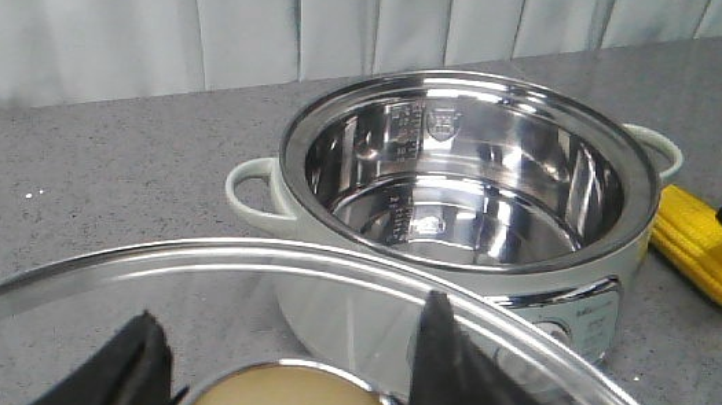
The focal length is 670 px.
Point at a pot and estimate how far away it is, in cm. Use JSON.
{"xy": [484, 180], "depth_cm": 53.2}
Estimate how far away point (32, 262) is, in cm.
55.6
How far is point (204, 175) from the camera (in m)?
0.661
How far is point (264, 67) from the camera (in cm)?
80.1
